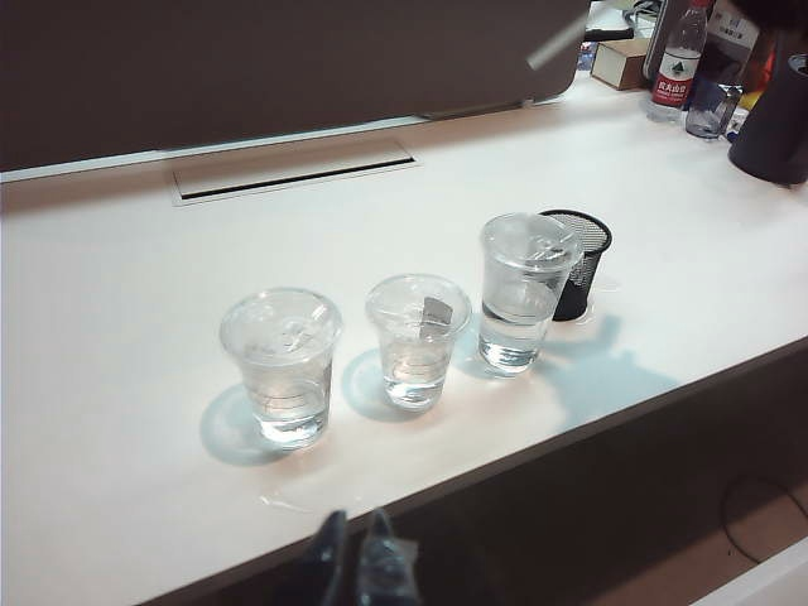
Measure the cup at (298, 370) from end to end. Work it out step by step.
Physical size ~ 13.9 cm
Edges: (264, 291), (324, 429)
Size in pixels = sqrt((324 - 264)**2 + (429 - 291)**2) = 150 px
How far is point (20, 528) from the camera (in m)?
0.450
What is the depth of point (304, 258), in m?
0.745
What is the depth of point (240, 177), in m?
0.899
